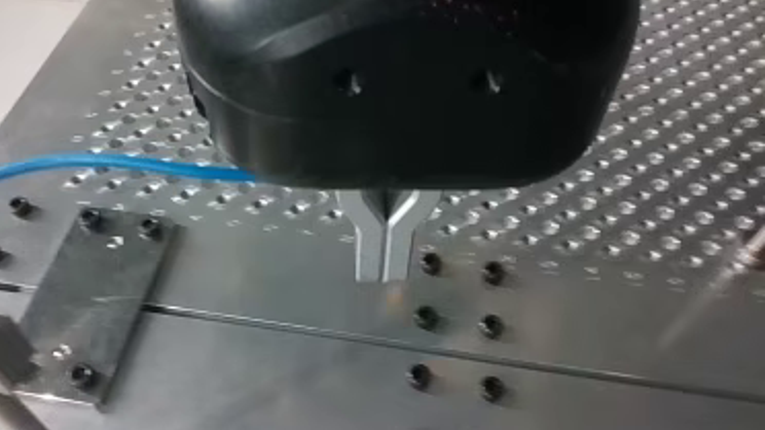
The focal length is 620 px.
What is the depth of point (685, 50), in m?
0.414
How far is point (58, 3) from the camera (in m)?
1.617
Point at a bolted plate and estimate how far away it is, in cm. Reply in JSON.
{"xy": [99, 295], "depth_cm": 29.0}
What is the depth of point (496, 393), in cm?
26.6
